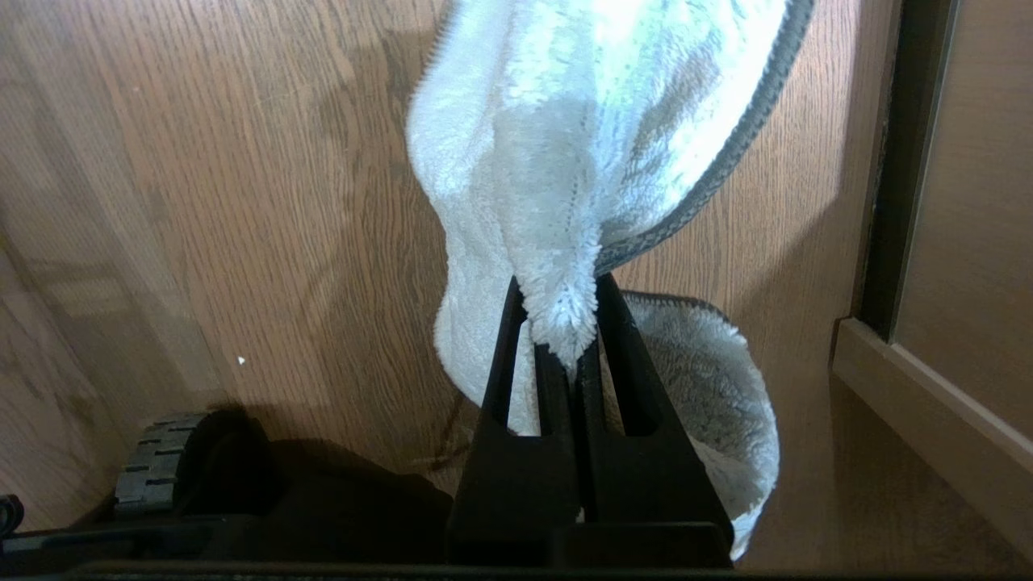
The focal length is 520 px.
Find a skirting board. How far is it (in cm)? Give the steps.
Pixel: (927, 403)
Edges: (921, 457), (974, 401)
Size in the image = √((974 - 921)² + (457 - 401)²) = 77 px
True size ≈ 6.4 cm
Distance from the camera = focal length · true size / size in the image = 520 · 6.4 / 77 = 43.2 cm
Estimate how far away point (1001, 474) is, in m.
0.37
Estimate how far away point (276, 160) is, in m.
0.44
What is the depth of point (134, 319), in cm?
49.7
